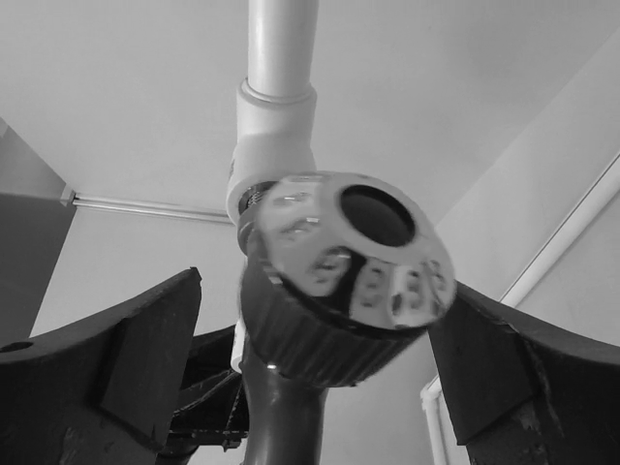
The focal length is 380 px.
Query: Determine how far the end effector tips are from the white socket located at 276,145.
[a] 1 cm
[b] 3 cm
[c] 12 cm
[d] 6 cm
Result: d
